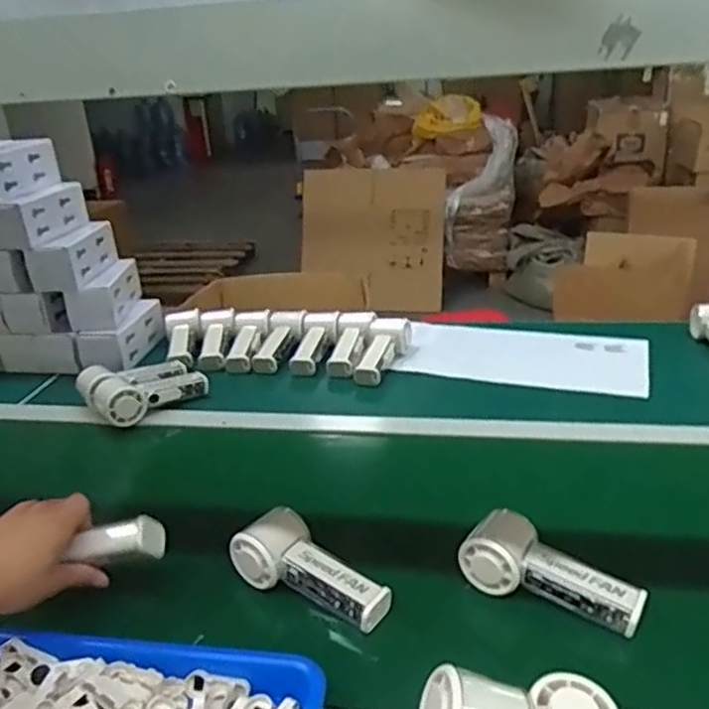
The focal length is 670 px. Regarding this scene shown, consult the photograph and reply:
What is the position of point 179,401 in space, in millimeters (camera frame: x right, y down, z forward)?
(-252, 68, 967)

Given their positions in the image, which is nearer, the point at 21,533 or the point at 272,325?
the point at 21,533

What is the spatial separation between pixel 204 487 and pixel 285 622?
337 millimetres

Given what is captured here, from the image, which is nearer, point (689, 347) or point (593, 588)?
point (593, 588)

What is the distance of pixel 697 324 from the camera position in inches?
41.81

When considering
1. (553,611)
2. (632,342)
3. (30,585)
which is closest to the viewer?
(30,585)

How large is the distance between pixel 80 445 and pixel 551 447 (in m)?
0.66

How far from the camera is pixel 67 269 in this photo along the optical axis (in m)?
1.05

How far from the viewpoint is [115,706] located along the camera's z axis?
19.36 inches

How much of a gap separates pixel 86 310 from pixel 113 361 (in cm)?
9.2

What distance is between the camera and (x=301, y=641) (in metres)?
0.63

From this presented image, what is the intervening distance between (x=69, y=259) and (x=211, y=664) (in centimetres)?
71.6

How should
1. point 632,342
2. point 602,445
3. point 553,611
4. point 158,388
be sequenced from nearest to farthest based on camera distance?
point 553,611 < point 602,445 < point 158,388 < point 632,342

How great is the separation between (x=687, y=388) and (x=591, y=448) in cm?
18.9

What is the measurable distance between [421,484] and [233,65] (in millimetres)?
654

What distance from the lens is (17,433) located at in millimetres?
1003

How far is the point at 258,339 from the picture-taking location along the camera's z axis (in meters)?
1.10

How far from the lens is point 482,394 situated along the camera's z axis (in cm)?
98.2

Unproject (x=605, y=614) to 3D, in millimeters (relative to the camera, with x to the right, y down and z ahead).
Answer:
(211, 219, 566)

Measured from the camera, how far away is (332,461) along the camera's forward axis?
2.978ft

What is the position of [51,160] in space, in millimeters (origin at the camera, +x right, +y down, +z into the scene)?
(-505, -323, 1118)

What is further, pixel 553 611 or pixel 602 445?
pixel 602 445

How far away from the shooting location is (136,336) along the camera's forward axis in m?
1.11
